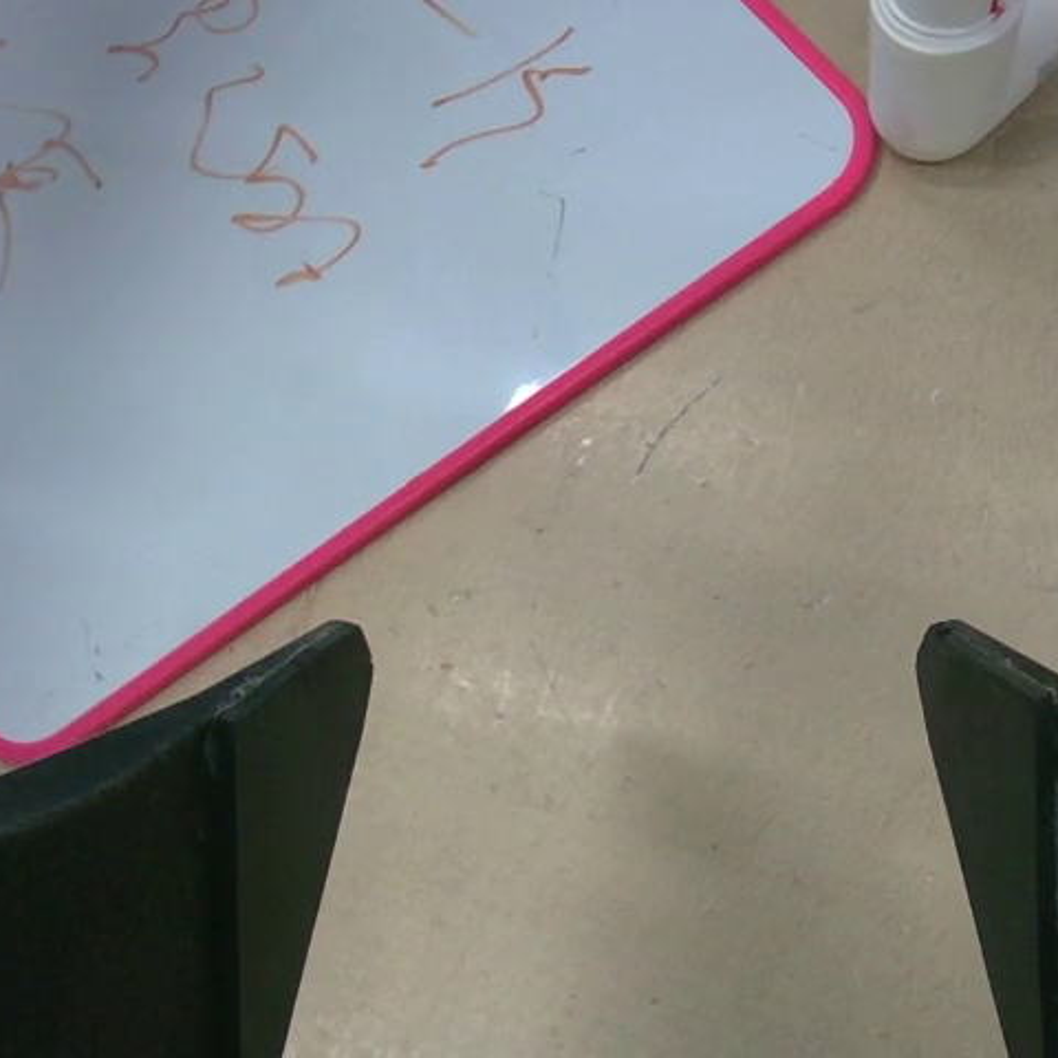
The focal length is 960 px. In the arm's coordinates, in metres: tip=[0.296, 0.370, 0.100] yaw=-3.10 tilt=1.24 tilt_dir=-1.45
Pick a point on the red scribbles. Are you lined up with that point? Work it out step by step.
Red scribbles: pixel (252, 175)
Spot straight below the gripper: (720, 790)
Offset right in the image ~ -0.136 m
Offset up in the image ~ 0.188 m
Image right, in the arm's axes = (cos(yaw), sin(yaw)) = (cos(-3.10), sin(-3.10)) = (-0.999, -0.042)
Image up, in the arm's axes = (-sin(yaw), cos(yaw)) = (0.042, -0.999)
Move = offset right * image right + offset up * image up = -0.136 * (-0.999, -0.042) + 0.188 * (0.042, -0.999) = (0.144, -0.182) m
Goal = tip + move = (0.296, 0.370) + (0.144, -0.182) = (0.440, 0.188) m
Length of the move = sqrt(0.144**2 + (-0.182)**2) = 0.232 m
Lined up (within 0.02 m)? 0.232 >= 0.02, so no
